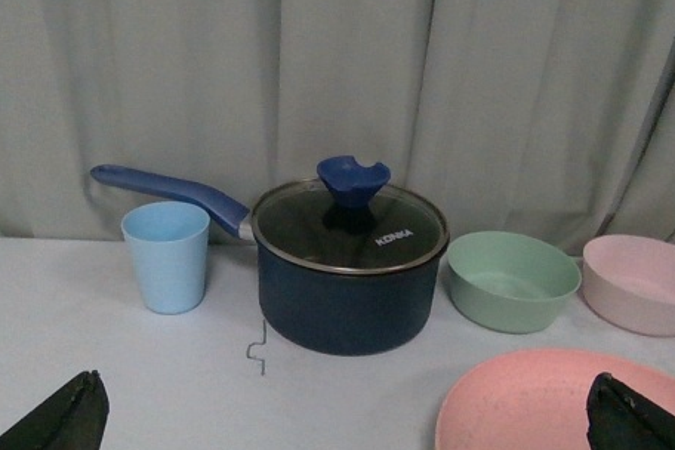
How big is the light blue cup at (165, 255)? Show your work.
Physical span ≈ 10.2 cm
Edge pixels: (165, 202), (165, 313)
Span in the image = 313 - 202 = 111 px
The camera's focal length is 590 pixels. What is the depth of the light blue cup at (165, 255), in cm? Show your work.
Distance from the camera = focal length · physical span / span in the image = 590 · 10.2 / 111 = 54.2 cm
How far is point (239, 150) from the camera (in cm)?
56.5
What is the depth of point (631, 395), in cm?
9.0
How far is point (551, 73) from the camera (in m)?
0.521
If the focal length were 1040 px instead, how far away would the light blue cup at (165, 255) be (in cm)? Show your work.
Distance from the camera = focal length · physical span / span in the image = 1040 · 10.2 / 111 = 95.6 cm
